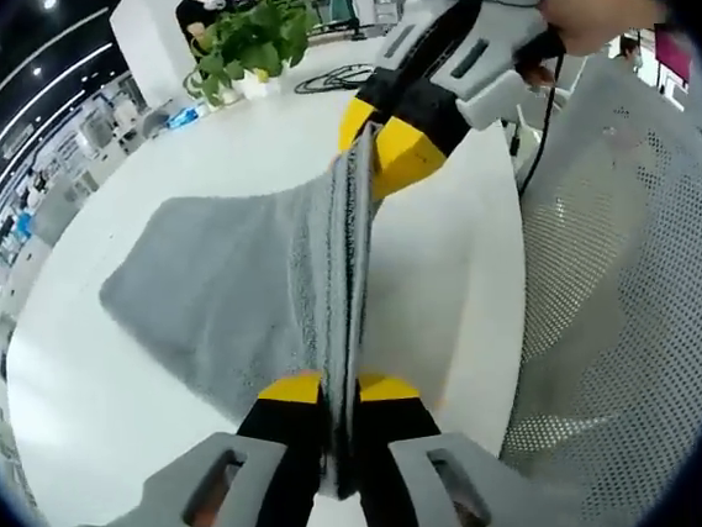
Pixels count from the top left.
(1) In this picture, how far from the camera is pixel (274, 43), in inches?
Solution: 16.5 in.
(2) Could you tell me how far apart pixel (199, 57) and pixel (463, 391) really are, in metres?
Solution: About 0.851 m, straight-line.
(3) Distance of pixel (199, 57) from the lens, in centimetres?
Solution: Approximately 44.8 cm.
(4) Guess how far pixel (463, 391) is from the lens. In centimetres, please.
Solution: That's 13.3 cm.
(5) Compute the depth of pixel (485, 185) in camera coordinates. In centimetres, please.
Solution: The depth is 23.4 cm.
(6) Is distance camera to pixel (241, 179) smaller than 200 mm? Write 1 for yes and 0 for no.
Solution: 0
